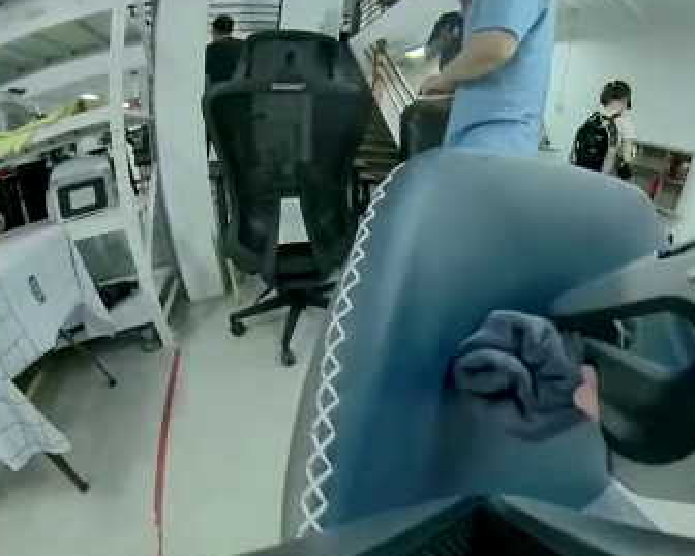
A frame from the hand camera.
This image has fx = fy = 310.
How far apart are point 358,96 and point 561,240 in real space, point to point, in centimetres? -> 101.9 cm
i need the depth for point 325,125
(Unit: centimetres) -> 104.4 cm
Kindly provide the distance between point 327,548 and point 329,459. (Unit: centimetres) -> 3.3 cm
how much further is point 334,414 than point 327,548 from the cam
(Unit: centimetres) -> 3.9 cm
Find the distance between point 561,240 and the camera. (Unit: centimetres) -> 15.6 cm
